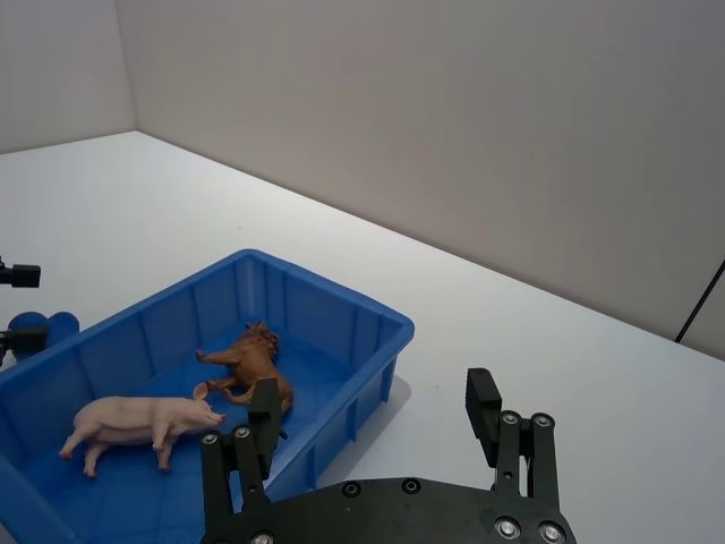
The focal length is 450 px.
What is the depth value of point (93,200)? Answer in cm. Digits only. 61.4
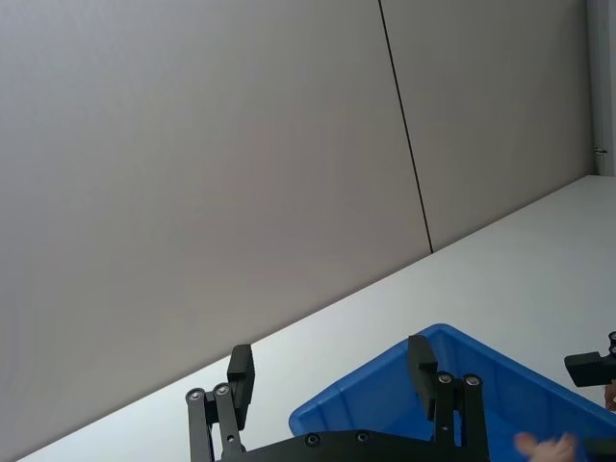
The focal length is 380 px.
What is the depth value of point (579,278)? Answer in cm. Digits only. 48.1
